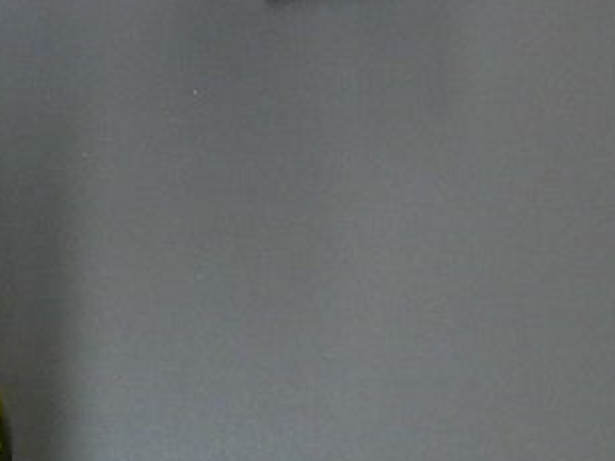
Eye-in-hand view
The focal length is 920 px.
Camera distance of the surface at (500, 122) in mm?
Close to 443 millimeters.
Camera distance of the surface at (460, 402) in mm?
Close to 442 millimeters.
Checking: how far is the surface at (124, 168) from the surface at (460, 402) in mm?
Looks like 189 millimeters.
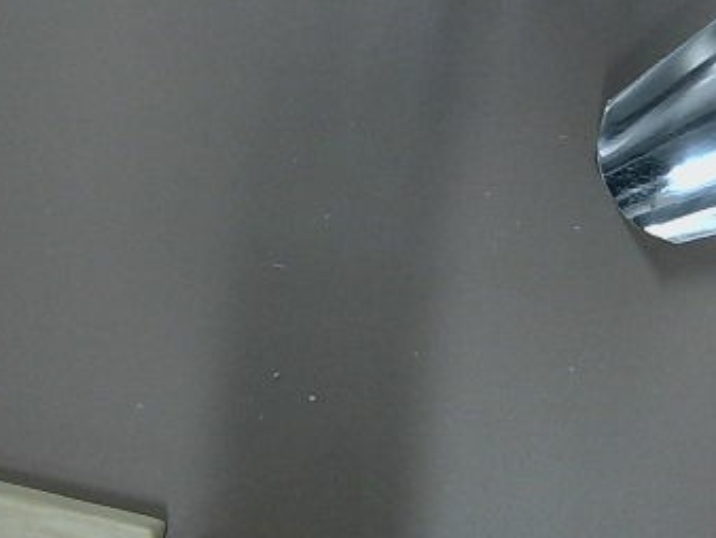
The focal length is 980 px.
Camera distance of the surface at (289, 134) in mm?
Close to 458 millimeters.
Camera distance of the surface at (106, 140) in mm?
Close to 471 millimeters.
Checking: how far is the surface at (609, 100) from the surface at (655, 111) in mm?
Looks like 29 millimeters.
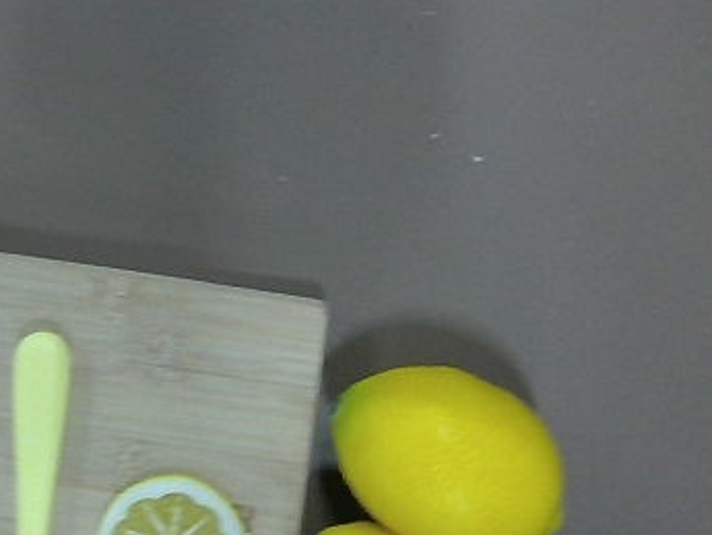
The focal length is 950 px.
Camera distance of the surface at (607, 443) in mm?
Close to 414 millimeters.
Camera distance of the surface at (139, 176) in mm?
Close to 381 millimeters.
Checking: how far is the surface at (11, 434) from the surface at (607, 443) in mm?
Looks like 242 millimeters.
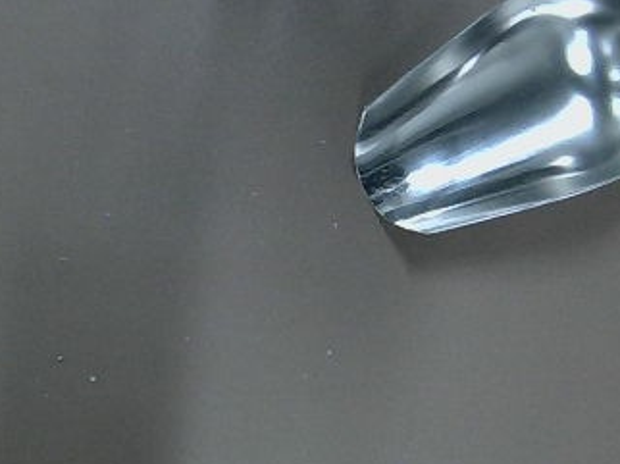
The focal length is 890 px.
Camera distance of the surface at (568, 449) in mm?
Close to 438 millimeters.
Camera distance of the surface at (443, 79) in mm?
Close to 432 millimeters.
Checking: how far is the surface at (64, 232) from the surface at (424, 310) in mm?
Looks like 183 millimeters.
